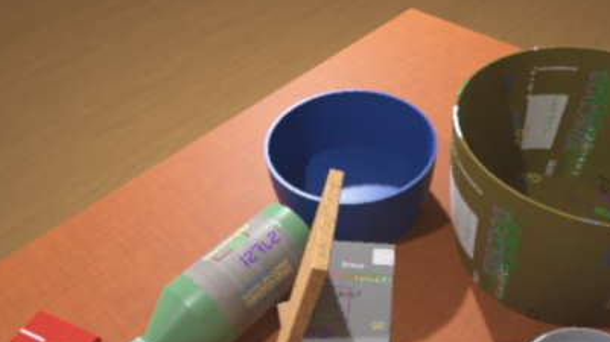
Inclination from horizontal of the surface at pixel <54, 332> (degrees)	0
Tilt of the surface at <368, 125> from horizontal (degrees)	84
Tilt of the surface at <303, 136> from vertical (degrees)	6
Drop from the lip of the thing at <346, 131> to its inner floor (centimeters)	6.5
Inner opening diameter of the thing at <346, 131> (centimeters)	14.2
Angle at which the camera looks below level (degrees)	44
